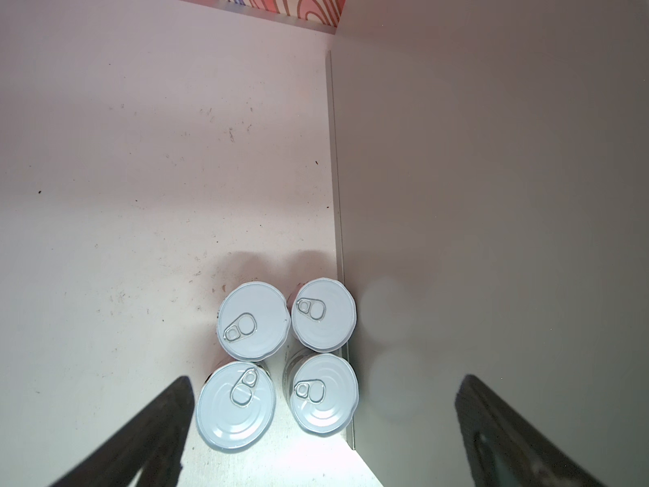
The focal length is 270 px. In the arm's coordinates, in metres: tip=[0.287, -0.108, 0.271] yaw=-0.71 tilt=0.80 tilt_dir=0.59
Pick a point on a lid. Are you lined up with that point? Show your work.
Lid: pixel (252, 325)
Where the gripper would land if lowered straight down: (268, 351)
Gap right in the image ~ -0.017 m
Gap up in the image ~ 0.023 m
Image right, in the arm's axes = (cos(yaw), sin(yaw)) = (cos(-0.71), sin(-0.71)) = (0.758, -0.652)
Image up, in the arm's axes = (-sin(yaw), cos(yaw)) = (0.652, 0.758)
Move = gap right * image right + gap up * image up = -0.017 * (0.758, -0.652) + 0.023 * (0.652, 0.758) = (0.002, 0.029) m
New position = tip + move = (0.287, -0.108) + (0.002, 0.029) = (0.289, -0.079) m
Distance to move = sqrt(0.002**2 + 0.029**2) = 0.029 m
Lined up (within 0.02 m)? 0.029 >= 0.02, so no
